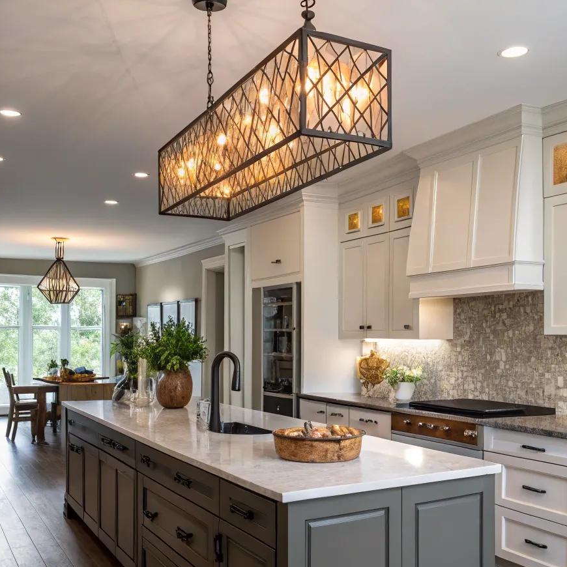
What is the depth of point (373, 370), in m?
5.516
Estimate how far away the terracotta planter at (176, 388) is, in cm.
423.8
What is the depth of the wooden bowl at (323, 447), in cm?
236.3
